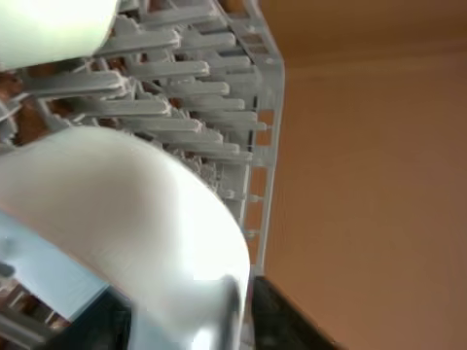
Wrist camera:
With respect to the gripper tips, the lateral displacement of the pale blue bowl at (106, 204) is 0.023 m to the left.
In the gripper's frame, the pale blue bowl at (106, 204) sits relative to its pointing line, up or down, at 0.027 m up.
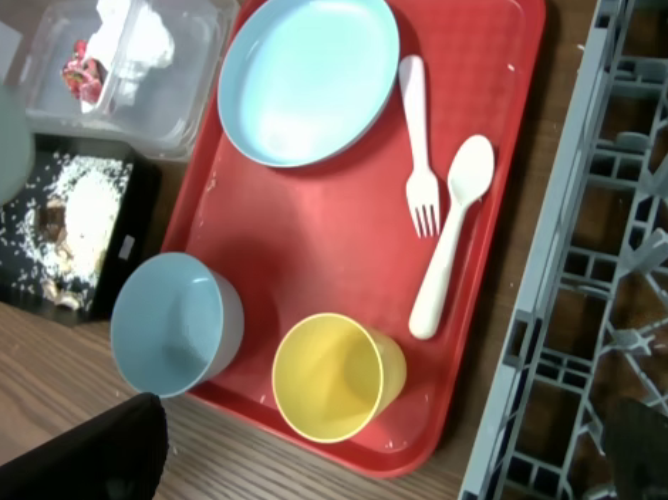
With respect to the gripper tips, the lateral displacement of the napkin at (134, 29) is 0.220 m to the left.
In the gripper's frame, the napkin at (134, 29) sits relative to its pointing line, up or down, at 0.080 m up.
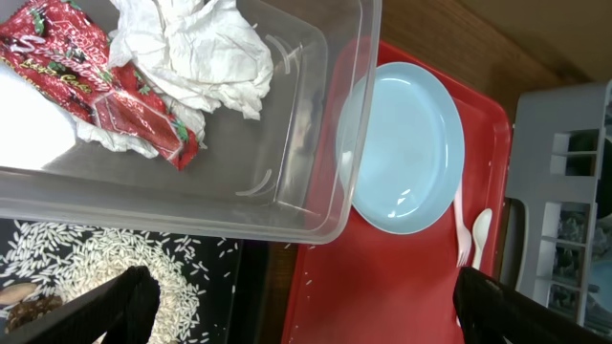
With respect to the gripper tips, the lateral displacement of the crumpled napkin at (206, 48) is 0.073 m to the left.
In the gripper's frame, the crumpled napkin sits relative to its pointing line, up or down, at 0.055 m up.
